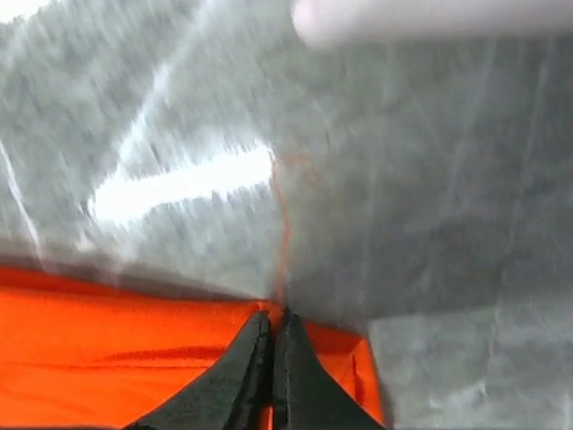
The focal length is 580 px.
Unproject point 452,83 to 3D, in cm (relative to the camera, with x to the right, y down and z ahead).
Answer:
(3.2, -2.5, 11.3)

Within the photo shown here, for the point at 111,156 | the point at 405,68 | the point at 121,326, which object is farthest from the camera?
the point at 121,326

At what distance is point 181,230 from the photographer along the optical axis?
0.143 m

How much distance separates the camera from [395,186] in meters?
0.126

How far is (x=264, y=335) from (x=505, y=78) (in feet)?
0.233

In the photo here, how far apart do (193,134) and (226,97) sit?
0.039 ft

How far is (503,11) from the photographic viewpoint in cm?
7.9

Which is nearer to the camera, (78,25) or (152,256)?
(78,25)

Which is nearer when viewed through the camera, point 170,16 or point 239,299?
point 170,16

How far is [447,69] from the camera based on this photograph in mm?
112

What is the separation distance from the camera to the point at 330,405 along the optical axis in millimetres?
85

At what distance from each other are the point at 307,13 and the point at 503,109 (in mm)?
49

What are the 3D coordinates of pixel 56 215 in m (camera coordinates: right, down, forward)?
(-0.058, 0.000, 0.148)

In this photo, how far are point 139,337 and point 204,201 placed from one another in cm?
4.8

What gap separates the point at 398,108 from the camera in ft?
0.385

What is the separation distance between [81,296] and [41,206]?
0.027 metres

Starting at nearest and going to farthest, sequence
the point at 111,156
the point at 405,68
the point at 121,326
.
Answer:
the point at 405,68, the point at 111,156, the point at 121,326

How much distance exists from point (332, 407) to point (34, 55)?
3.80 inches

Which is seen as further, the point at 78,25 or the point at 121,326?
the point at 121,326

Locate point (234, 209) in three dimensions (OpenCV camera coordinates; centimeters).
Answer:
(-1.2, -0.1, 13.7)

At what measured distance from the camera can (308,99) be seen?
12.0cm

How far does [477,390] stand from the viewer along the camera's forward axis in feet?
0.502

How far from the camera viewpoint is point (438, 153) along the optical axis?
0.121m
